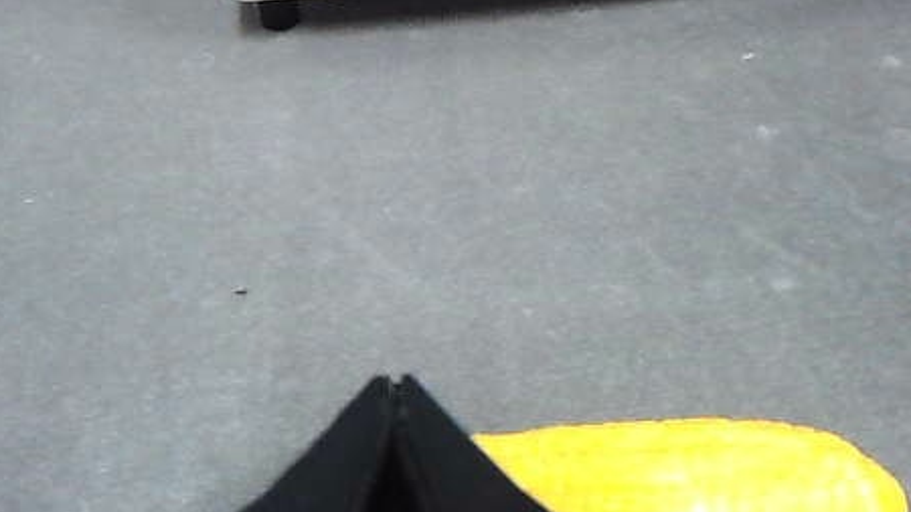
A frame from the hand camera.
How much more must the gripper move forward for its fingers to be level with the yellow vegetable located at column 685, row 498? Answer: Approx. 4.4 cm.
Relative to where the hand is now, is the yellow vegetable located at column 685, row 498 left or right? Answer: Right.
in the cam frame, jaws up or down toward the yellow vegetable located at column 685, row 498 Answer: Down.
